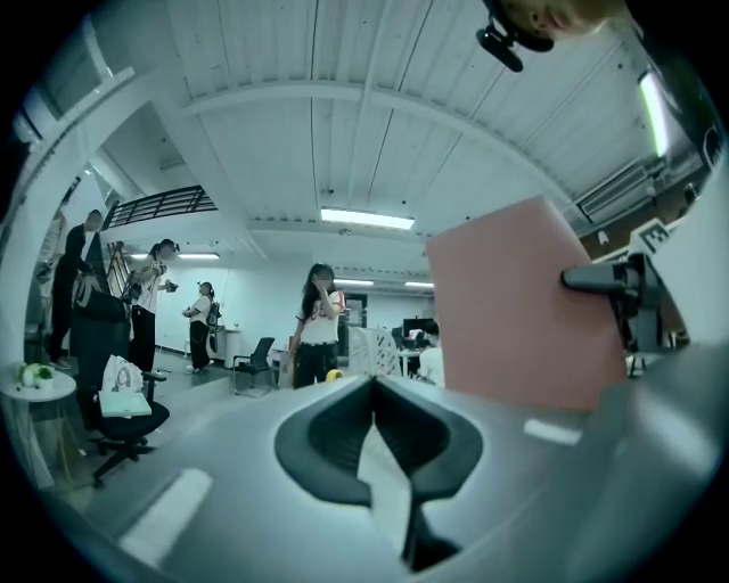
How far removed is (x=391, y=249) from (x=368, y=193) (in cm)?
166.2

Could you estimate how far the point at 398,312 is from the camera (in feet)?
16.16

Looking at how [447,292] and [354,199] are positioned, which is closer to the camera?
[447,292]

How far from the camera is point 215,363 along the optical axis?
273.5 centimetres

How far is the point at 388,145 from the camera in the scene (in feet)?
4.90

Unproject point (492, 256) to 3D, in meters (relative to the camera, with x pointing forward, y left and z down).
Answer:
(0.212, -0.176, -0.049)

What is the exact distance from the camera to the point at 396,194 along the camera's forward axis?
2.18 meters

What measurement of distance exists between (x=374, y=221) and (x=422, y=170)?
874mm

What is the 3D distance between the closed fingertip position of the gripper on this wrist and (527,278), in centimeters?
21.8

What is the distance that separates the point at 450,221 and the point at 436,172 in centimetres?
111.2

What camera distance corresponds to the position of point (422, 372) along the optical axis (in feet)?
7.15

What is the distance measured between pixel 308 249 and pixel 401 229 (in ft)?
6.73

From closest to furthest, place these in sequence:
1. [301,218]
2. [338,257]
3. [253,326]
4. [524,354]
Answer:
[524,354] → [301,218] → [253,326] → [338,257]

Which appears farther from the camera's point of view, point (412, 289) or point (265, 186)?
point (412, 289)

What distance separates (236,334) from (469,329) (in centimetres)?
387.5

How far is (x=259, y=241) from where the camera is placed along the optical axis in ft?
9.87

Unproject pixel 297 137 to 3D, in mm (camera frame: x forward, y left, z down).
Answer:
(1337, 729, -1576)

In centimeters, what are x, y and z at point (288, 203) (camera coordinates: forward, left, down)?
(227.0, 119.9, -130.9)

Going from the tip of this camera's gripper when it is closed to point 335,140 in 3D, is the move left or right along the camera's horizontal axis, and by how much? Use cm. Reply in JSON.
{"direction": "left", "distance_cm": 35.4}

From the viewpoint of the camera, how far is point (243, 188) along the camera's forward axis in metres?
1.86

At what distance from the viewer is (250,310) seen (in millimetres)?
3236

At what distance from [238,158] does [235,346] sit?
3.13m

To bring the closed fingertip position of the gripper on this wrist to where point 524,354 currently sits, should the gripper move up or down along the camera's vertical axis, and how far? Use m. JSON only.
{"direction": "down", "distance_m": 0.023}

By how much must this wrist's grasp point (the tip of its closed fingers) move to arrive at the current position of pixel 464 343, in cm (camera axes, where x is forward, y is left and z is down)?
(10.4, -12.3, 1.9)

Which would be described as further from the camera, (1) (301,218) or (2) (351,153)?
(1) (301,218)

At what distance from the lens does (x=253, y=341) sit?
3090 mm

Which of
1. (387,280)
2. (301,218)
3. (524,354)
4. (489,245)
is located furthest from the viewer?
(387,280)
